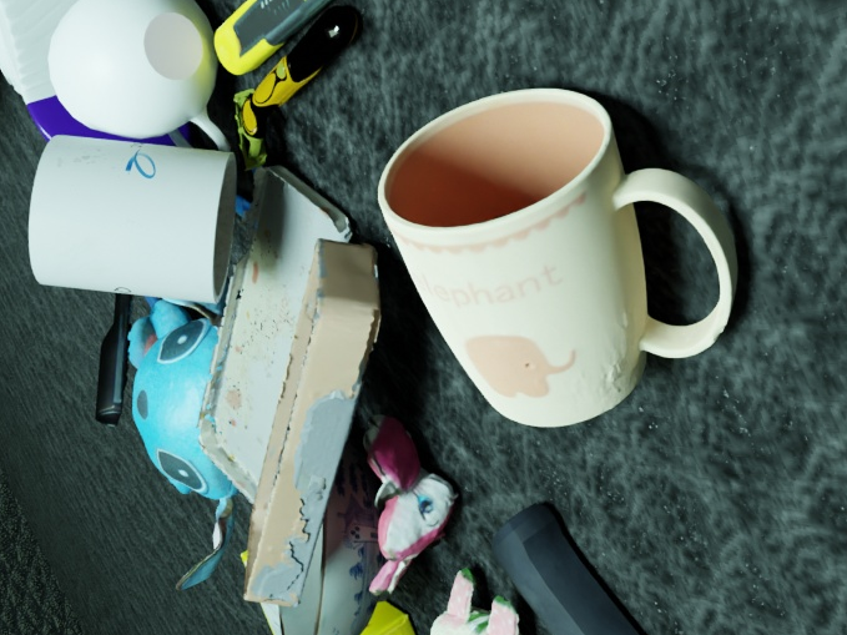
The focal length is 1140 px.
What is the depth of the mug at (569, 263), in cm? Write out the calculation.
Opposite edges: (447, 111), (626, 398)
Real size ≈ 12.0 cm
Apparent size = √((626 - 447)² + (398 - 111)²) = 338 px
Depth = focal length × real size / apparent size = 1140 × 12.0 / 338 = 40.5 cm
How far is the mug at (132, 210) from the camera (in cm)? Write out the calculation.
Opposite edges: (28, 219), (234, 219)
Real size ≈ 11.6 cm
Apparent size = 234 - 28 = 206 px
Depth = focal length × real size / apparent size = 1140 × 11.6 / 206 = 64.2 cm
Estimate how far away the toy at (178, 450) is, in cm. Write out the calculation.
Opposite edges: (164, 300), (195, 585)
Real size ≈ 21.0 cm
Apparent size = √((195 - 164)² + (585 - 300)²) = 287 px
Depth = focal length × real size / apparent size = 1140 × 21.0 / 287 = 83.4 cm
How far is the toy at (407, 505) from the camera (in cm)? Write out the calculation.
Opposite edges: (387, 416), (389, 592)
Real size ≈ 9.9 cm
Apparent size = √((389 - 387)² + (592 - 416)²) = 176 px
Depth = focal length × real size / apparent size = 1140 × 9.9 / 176 = 64.1 cm
